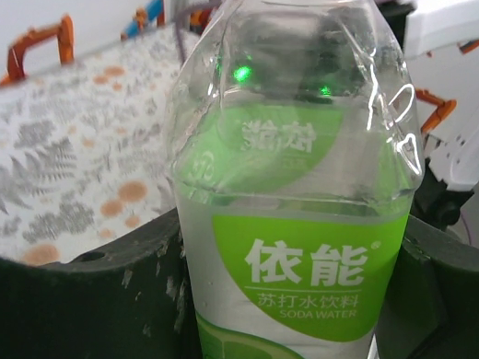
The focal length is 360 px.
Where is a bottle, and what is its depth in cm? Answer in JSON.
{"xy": [293, 138], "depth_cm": 6.7}
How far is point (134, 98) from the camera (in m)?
0.717
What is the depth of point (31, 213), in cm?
49.4
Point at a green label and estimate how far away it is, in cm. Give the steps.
Position in the image: (315, 275)
Edge pixels: (232, 277), (388, 279)
Apparent size = √((388 - 232)² + (279 - 277)²) = 156 px
Real size ≈ 3.5 cm
Depth = focal length · real size / apparent size = 360 · 3.5 / 156 = 8.1 cm
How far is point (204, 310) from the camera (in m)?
0.085
